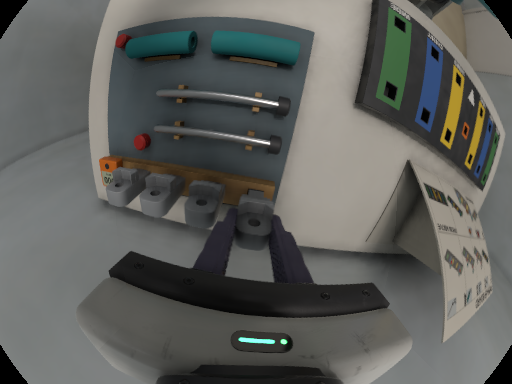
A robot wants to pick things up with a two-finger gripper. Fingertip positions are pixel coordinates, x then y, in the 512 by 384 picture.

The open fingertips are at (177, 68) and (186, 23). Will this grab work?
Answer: Yes

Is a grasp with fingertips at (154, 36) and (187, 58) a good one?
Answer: No

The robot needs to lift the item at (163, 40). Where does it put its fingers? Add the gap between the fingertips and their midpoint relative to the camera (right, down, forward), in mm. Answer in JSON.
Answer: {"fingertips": [[160, 63], [166, 31]], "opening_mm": 51, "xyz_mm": [-127, -198, 165]}

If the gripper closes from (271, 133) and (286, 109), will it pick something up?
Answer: No

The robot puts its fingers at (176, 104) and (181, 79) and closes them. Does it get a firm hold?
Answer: No

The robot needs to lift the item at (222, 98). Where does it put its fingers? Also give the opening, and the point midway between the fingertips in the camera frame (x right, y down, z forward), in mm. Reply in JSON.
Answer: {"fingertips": [[218, 108], [222, 83]], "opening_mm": 34, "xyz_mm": [-46, -122, 204]}

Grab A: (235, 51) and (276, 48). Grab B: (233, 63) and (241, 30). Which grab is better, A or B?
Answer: B

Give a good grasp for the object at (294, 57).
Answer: [[251, 67], [259, 32]]

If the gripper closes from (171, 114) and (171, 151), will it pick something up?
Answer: No

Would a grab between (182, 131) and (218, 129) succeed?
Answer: No

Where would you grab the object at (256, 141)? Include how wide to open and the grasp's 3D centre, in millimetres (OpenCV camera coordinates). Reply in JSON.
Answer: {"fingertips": [[214, 145], [217, 120]], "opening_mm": 35, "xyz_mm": [-54, -79, 226]}

